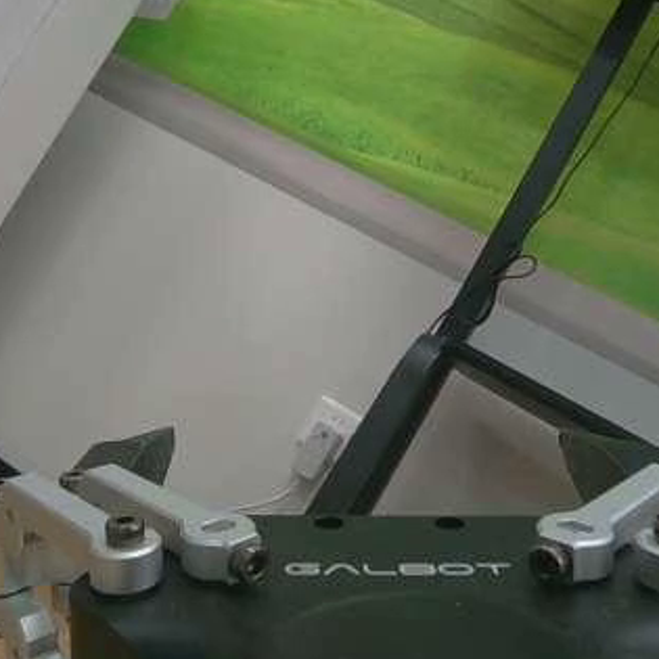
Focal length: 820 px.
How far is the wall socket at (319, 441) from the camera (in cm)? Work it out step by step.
Actual size ≈ 12.6 cm
Edges: (298, 476), (343, 405)
Apparent size = √((343 − 298)² + (476 − 405)²) = 84 px
Depth = focal length × actual size / apparent size = 820 × 12.6 / 84 = 123.0 cm
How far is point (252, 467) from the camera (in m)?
1.29
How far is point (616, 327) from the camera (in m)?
1.21
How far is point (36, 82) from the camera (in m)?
1.16
